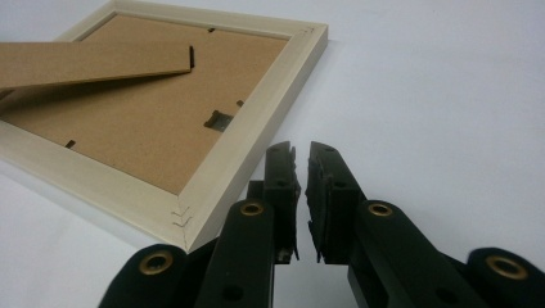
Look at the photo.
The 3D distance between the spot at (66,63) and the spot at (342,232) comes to 233 millimetres.
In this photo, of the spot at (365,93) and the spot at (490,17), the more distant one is the spot at (490,17).
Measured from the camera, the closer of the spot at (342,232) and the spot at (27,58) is the spot at (342,232).
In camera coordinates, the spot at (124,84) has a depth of 221 millimetres.
